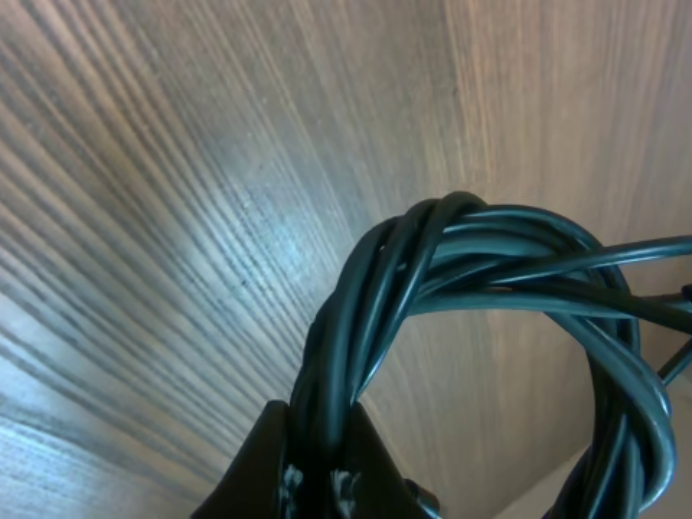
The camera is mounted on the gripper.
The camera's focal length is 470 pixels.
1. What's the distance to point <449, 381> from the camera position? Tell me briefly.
Looking through the camera, point <449, 381> is about 0.417 m away.
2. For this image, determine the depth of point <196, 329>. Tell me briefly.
The camera depth at point <196, 329> is 0.236 m.
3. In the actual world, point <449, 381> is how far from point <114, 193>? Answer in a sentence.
The real-world distance between point <449, 381> and point <114, 193> is approximately 0.329 m.
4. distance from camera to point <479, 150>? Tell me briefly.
The photo places point <479, 150> at a depth of 0.266 m.
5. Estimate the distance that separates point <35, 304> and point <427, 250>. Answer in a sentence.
The real-world distance between point <35, 304> and point <427, 250> is approximately 0.170 m.
